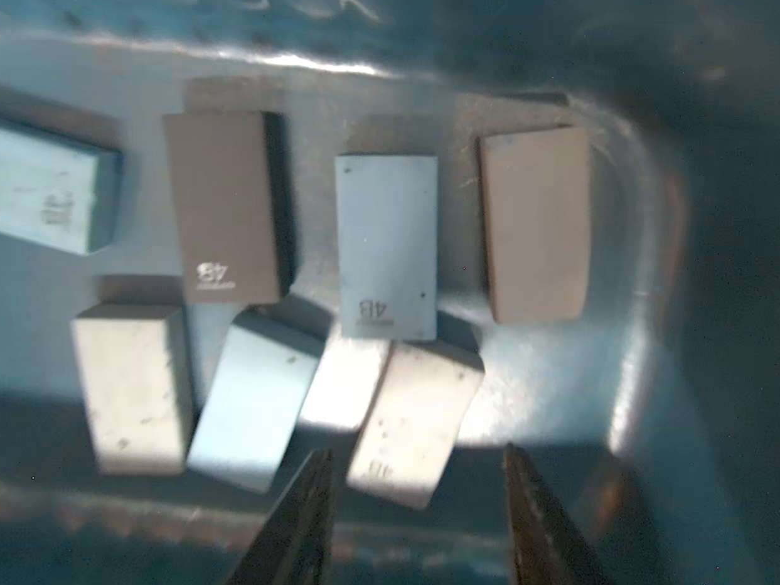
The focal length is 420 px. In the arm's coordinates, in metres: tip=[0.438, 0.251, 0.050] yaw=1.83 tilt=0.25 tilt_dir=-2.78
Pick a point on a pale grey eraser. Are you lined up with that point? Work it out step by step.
Pale grey eraser: at (411, 425)
Going straight down, the gripper lands at: (424, 418)
Error right in the picture: about -0.004 m
Error up in the picture: about -0.002 m
Picture right, in the arm's axes = (cos(yaw), sin(yaw)) = (cos(1.83), sin(1.83)) = (-0.256, 0.967)
Picture up, in the arm's axes = (-sin(yaw), cos(yaw)) = (-0.967, -0.256)
Move = error right * picture right + error up * picture up = -0.004 * (-0.256, 0.967) + (-0.002) * (-0.967, -0.256) = (0.003, -0.003) m
Target = tip + move = (0.438, 0.251) + (0.003, -0.003) = (0.441, 0.248) m
Distance to move = sqrt(0.003^2 + (-0.003)^2) = 0.004 m
Lined up (within 0.02 m)? 0.004 < 0.02, so yes
